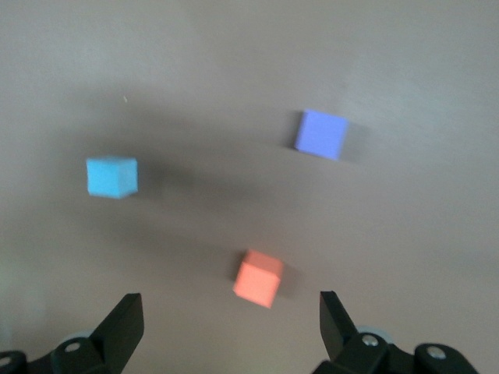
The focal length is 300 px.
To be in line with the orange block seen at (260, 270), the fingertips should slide 1 inch right.
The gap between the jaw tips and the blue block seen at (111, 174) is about 17 inches.
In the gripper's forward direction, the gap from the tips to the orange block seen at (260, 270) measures 13 inches.
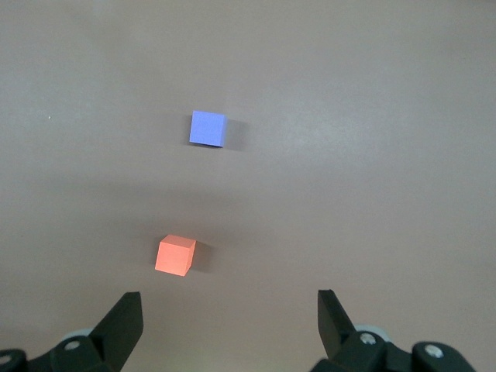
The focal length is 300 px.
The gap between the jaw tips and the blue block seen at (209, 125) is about 17 inches.
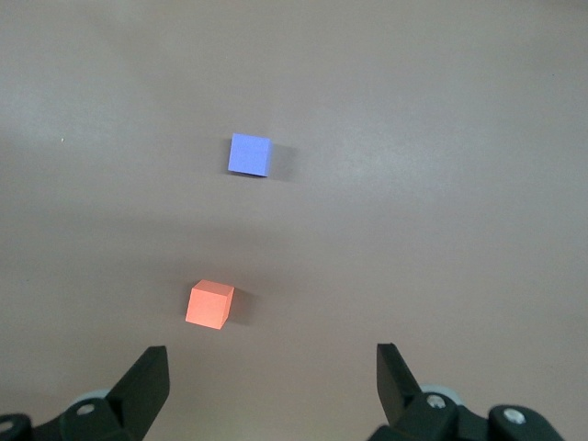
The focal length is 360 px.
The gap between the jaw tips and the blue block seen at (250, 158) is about 17 inches.
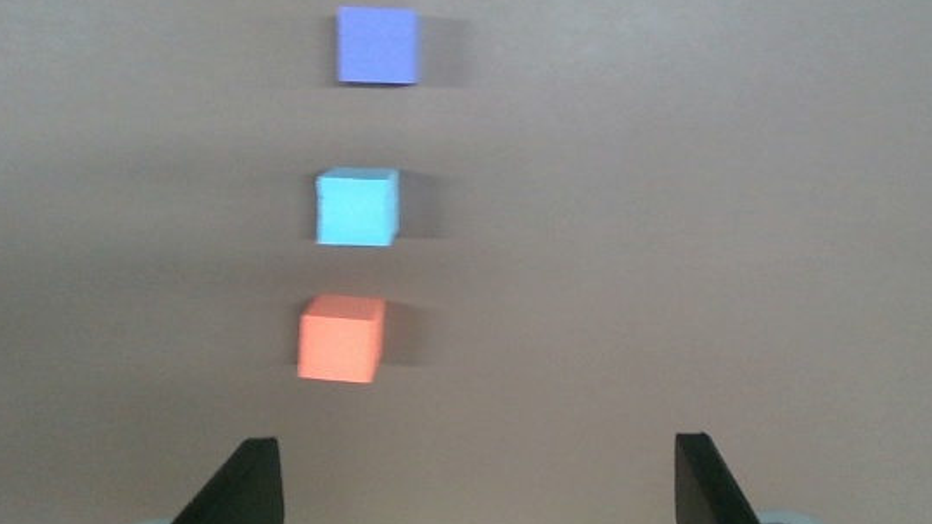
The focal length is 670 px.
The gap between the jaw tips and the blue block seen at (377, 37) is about 17 inches.
